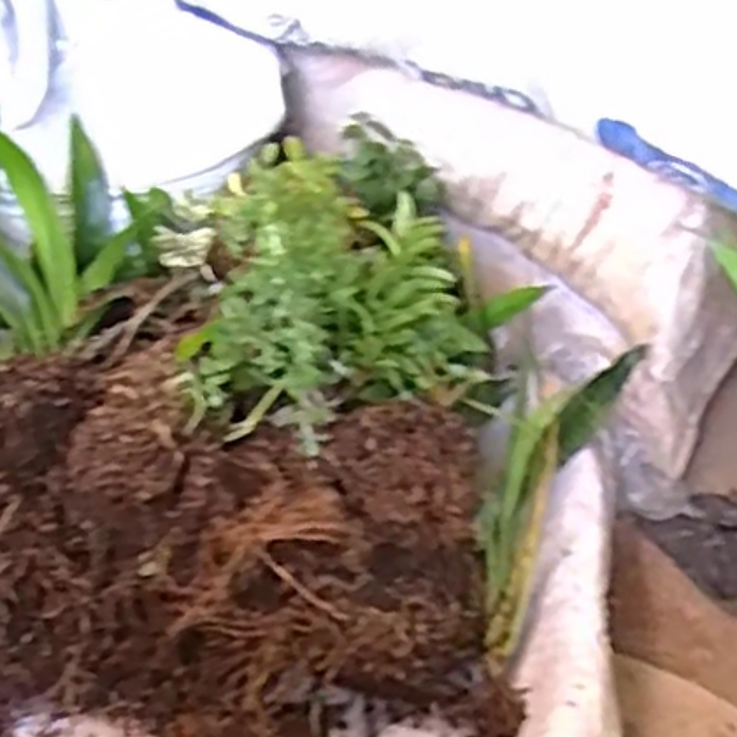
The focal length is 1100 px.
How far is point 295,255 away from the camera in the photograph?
833mm

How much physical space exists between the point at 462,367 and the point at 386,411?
0.10 m

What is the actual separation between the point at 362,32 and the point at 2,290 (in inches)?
20.80

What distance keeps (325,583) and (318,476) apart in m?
0.08

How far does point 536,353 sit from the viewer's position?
1.10 metres

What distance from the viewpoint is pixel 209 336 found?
2.849 ft

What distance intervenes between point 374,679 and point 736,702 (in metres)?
0.32

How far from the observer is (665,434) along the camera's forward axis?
107.6cm

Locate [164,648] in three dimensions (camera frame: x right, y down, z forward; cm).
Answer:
(-15.0, 20.4, 83.0)

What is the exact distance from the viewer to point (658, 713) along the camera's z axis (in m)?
0.86

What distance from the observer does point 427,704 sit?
83.5cm

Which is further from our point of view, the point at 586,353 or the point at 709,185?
the point at 586,353

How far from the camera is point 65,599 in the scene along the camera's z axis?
845 mm

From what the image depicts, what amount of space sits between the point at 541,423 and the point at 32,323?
449mm

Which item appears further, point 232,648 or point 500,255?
point 500,255

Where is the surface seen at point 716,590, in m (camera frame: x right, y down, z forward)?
(0.305, 0.193, 0.979)

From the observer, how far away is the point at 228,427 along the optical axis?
2.825 feet

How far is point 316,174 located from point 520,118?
23.5 cm

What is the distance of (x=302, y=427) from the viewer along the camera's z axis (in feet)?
2.56

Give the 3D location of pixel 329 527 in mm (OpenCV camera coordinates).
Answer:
(-27, 110, 781)

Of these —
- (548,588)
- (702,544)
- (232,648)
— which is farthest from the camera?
(702,544)

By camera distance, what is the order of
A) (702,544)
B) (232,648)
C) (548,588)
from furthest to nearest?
(702,544), (548,588), (232,648)

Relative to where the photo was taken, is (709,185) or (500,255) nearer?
(709,185)
